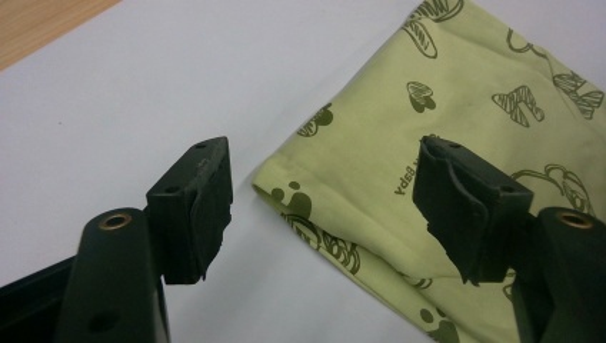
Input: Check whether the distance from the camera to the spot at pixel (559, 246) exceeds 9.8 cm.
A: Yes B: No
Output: B: No
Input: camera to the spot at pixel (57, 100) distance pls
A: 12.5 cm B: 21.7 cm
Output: B: 21.7 cm
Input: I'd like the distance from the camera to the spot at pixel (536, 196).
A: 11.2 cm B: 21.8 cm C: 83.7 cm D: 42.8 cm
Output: B: 21.8 cm
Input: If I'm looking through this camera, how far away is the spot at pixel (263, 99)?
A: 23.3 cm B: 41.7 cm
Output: A: 23.3 cm
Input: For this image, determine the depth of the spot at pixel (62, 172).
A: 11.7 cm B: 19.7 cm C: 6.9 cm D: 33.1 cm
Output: B: 19.7 cm
